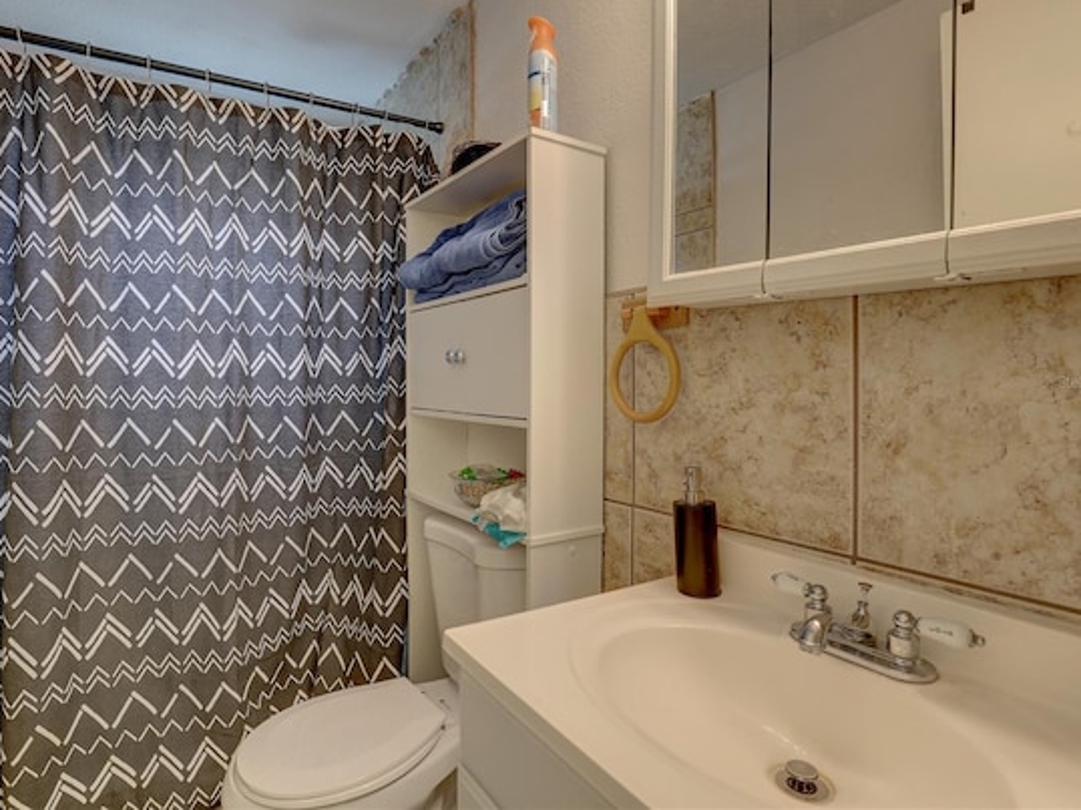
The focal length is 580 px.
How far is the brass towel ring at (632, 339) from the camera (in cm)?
107.7
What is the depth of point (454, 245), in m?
1.320
